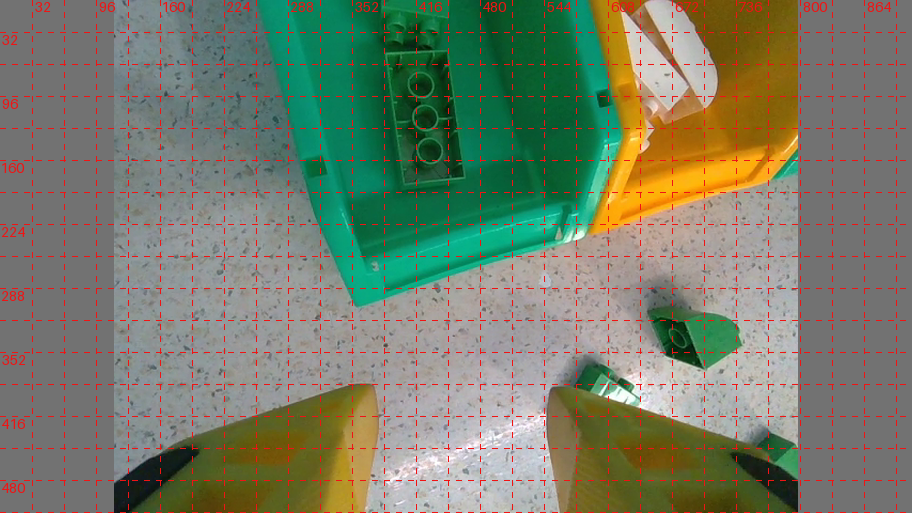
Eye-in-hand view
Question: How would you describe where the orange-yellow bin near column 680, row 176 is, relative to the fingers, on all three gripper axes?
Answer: 4.3 in to the right / 0.5 in up / 5.5 in forward

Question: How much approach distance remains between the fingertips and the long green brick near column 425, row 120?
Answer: 5.8 in

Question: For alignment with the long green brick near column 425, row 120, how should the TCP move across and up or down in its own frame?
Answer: 0.8 in to the left / 1.5 in up

